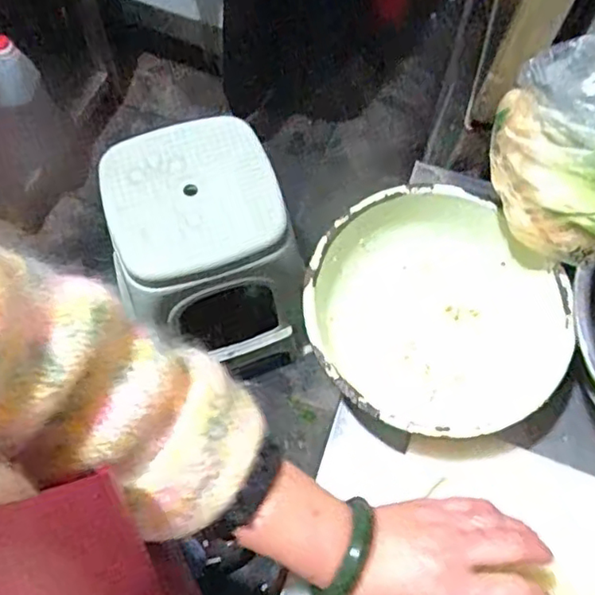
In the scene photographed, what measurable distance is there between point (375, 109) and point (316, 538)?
59.87 inches

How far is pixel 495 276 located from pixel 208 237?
0.540m

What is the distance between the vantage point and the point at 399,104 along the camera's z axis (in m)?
1.728

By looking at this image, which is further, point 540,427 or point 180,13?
point 180,13

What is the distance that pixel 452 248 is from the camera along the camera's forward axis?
1.990 ft

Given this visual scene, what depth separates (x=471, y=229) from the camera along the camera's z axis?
599mm

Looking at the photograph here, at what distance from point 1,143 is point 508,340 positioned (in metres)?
1.349

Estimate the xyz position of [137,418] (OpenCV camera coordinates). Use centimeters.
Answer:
(-8.3, 6.3, 31.7)

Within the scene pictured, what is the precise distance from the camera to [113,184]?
101.6 cm

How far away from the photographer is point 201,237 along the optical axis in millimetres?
1016

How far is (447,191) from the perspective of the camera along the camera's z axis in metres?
0.586

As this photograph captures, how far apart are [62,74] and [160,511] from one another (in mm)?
1568

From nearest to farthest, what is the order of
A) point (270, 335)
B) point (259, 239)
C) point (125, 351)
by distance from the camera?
point (125, 351) → point (259, 239) → point (270, 335)

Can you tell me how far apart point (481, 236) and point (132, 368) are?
39.6cm

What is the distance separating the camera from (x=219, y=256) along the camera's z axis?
990 millimetres

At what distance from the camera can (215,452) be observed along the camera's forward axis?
13.52 inches

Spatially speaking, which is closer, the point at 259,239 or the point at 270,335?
the point at 259,239

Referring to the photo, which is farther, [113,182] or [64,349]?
[113,182]

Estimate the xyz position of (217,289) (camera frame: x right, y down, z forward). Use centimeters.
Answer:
(-13.6, -1.3, 103.9)

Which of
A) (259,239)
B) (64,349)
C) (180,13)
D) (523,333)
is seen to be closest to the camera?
(64,349)

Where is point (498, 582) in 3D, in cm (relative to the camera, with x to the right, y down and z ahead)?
(13.1, 18.5, 39.8)

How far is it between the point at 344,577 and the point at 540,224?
0.324 metres

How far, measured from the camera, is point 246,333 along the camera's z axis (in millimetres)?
1248
